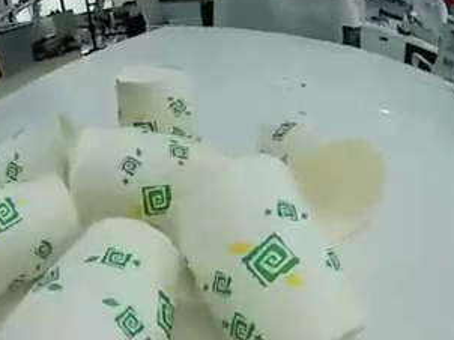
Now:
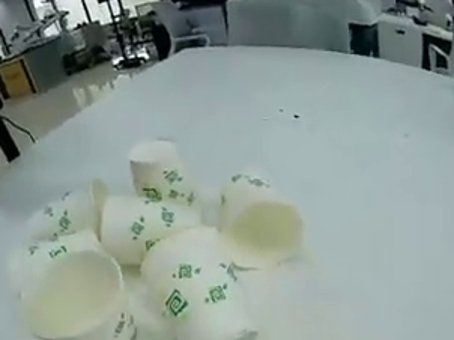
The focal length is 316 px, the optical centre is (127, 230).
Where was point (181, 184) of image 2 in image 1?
[188, 121]
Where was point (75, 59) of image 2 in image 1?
[45, 46]
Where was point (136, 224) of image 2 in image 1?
[129, 160]
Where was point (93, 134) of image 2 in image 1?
[61, 93]
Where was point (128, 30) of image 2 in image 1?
[101, 21]
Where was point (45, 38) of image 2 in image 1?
[17, 23]
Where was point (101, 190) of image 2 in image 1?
[70, 128]
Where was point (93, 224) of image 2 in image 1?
[58, 168]
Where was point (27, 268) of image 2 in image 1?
out of view
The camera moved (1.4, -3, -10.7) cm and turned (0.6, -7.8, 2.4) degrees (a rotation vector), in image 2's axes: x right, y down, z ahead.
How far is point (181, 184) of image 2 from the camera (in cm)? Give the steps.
In image 1: (188, 121)
Lens distortion: too large to triangulate
Estimated depth ≈ 30.8 cm
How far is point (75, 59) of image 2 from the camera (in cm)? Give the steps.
In image 1: (45, 46)
Lens distortion: too large to triangulate
Estimated depth ≈ 448.0 cm
